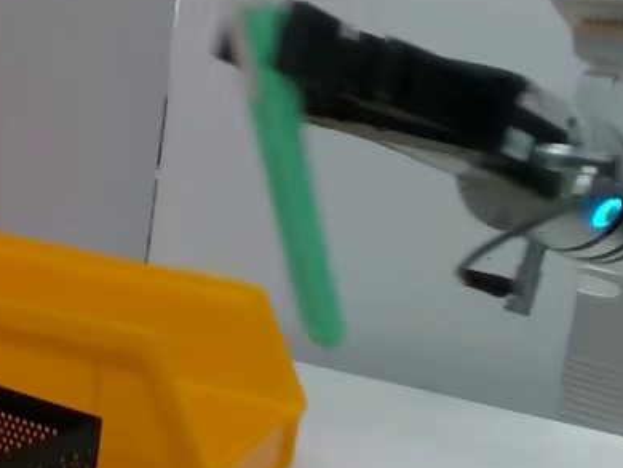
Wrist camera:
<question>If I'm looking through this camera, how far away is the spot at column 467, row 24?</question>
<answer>34.4 in.</answer>
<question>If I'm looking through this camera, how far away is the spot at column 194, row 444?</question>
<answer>16.2 in.</answer>
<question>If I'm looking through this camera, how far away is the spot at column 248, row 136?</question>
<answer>35.8 in.</answer>
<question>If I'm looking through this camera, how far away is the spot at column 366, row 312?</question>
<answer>36.0 in.</answer>
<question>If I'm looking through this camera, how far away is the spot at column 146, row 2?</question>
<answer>33.2 in.</answer>
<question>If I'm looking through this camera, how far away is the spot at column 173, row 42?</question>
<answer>35.5 in.</answer>
